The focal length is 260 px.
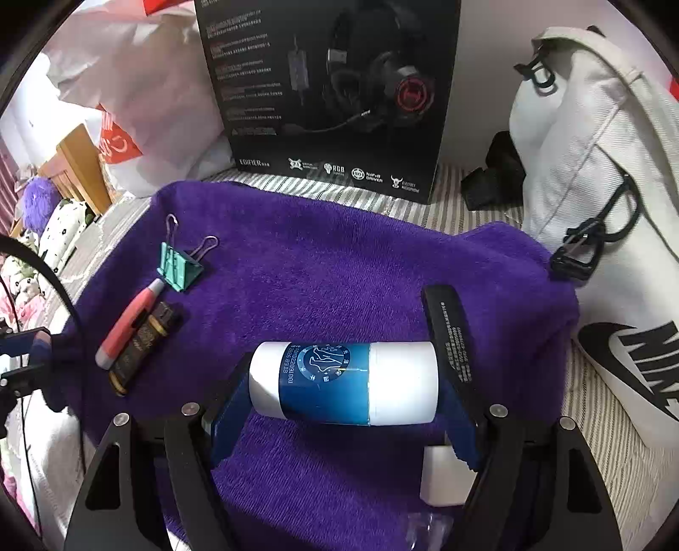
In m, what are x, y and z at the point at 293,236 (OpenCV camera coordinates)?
(-0.036, -0.037, 0.176)

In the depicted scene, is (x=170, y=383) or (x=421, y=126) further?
(x=421, y=126)

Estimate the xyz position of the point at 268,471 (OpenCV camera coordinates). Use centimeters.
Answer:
(-4.0, 9.5, 10.7)

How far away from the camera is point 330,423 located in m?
0.096

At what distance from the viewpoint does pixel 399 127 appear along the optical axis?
0.164 meters

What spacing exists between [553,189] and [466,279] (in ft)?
0.261

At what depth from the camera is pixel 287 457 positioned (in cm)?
11.1

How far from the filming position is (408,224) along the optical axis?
15.0 cm

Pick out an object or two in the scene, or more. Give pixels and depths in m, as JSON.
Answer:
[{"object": "smooth white-and-blue cylindrical bottle", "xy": [344, 384], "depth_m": 0.091}, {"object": "flat black strip", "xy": [450, 335], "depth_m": 0.133}]

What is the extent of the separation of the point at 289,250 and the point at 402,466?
15.4 centimetres

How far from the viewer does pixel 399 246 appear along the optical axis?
0.507 ft

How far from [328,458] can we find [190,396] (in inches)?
3.50

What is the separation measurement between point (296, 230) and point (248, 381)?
111mm

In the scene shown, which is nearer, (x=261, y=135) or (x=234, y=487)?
(x=234, y=487)

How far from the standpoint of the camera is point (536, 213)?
126 millimetres

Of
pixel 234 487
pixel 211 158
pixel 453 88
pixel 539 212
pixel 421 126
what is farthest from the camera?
pixel 211 158

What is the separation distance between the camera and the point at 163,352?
142mm

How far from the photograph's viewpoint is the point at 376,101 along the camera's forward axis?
15.1 cm
